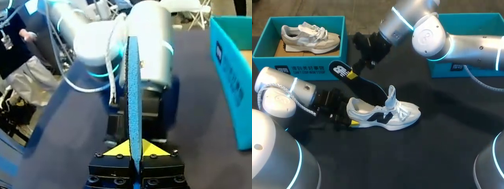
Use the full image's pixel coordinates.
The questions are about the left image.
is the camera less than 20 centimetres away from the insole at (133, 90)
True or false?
true
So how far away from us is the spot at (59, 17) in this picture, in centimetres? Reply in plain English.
Looking through the camera, the spot at (59, 17) is about 37.7 centimetres away.
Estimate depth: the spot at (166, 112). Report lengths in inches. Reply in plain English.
From the lens, the spot at (166, 112) is about 13.8 inches away.
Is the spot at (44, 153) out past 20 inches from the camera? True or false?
false
